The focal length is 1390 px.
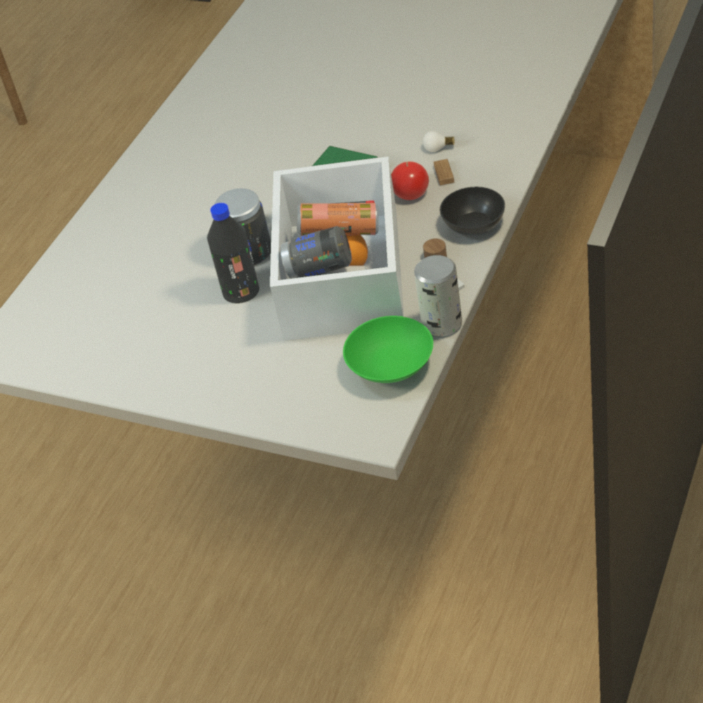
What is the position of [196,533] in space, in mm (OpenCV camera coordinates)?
(-316, 370, 2822)

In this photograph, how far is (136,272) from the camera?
8.033ft

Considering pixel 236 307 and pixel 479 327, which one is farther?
pixel 479 327

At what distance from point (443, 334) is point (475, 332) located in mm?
914

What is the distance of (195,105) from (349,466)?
1.026 m

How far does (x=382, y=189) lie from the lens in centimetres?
241.9

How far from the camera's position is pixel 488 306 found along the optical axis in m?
3.177

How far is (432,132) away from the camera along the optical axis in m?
2.555

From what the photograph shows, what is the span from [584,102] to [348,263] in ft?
4.610

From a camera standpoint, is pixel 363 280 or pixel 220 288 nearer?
pixel 363 280

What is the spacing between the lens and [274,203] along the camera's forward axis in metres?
2.337

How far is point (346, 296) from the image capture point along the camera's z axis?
2205 millimetres

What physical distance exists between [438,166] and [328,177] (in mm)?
235

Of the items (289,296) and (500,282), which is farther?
(500,282)

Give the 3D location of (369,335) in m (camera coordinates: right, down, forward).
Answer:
(0.029, -0.025, 2.223)

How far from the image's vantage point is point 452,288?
2161 millimetres

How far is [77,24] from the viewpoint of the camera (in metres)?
4.351
